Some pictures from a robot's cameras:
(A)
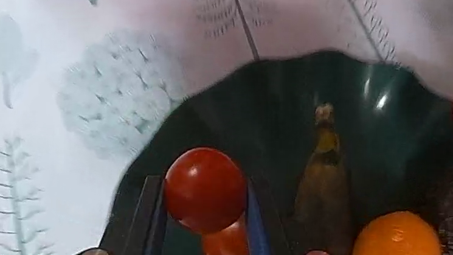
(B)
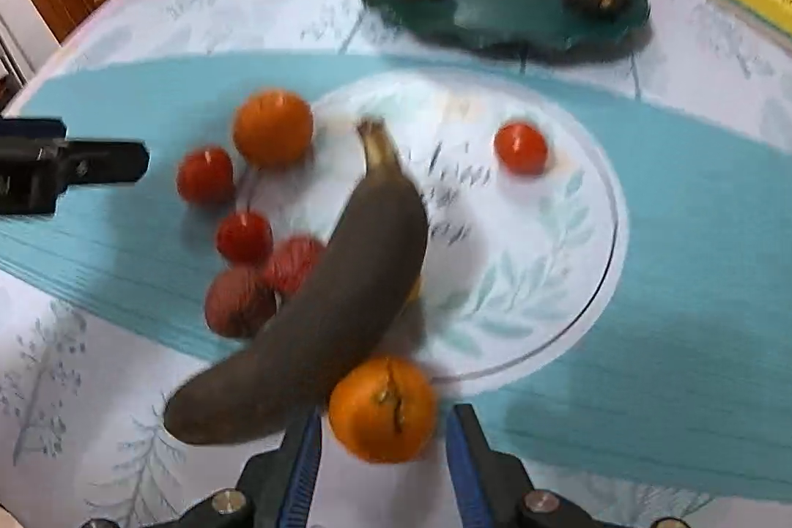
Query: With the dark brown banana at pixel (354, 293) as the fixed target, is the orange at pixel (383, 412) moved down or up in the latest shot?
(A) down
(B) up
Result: B
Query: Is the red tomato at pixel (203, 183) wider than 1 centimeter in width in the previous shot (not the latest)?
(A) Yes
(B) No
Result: A
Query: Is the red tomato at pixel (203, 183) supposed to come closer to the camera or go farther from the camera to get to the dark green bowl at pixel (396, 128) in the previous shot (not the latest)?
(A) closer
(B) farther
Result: B
